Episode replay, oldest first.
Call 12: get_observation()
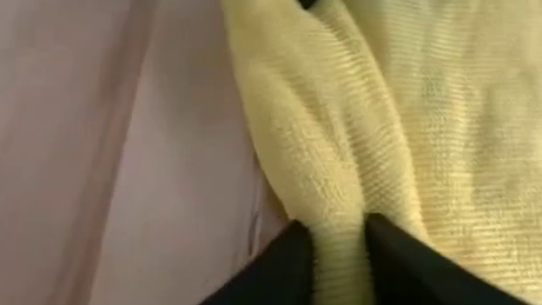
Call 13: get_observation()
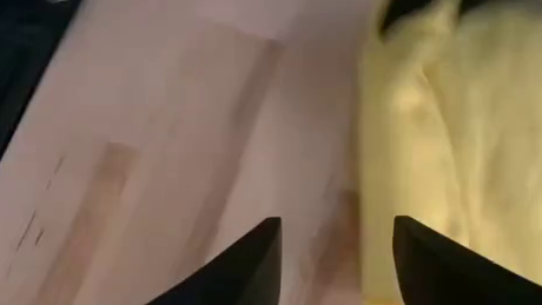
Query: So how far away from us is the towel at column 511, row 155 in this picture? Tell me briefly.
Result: Close to 16.4cm.
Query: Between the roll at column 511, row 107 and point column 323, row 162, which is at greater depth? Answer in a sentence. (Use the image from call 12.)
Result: The roll at column 511, row 107 is more distant.
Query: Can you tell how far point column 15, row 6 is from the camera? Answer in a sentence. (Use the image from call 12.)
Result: I'd estimate 12.6cm.
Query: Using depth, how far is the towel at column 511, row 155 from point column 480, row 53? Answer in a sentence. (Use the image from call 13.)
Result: I get 4.9cm.
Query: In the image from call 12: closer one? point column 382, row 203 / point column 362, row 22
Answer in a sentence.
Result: Point column 382, row 203 sits closer.
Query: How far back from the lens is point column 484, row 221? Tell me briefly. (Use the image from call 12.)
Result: Depth: 11.2cm.
